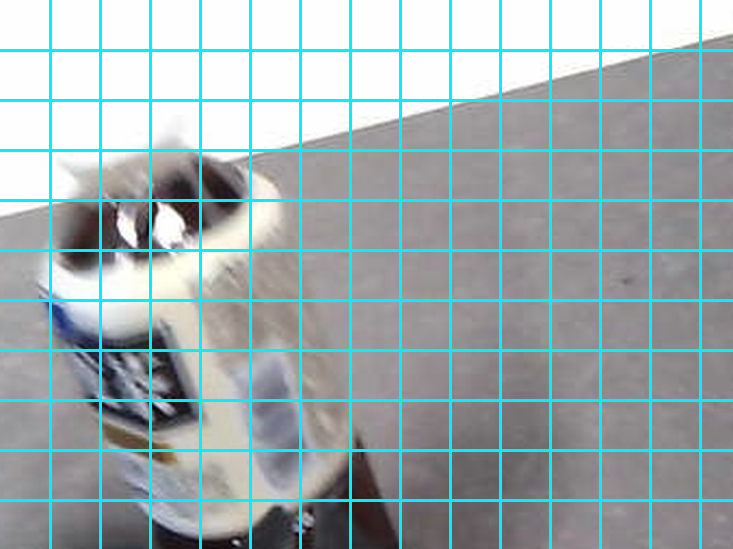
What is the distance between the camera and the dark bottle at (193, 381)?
I'd say 221 mm.
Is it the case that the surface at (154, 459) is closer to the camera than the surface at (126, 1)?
yes
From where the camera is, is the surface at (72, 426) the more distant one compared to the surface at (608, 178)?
no
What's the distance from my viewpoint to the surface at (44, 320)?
Estimated at 589 mm.
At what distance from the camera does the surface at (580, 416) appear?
Approximately 396 mm.
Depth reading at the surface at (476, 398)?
I'd say 422 mm.
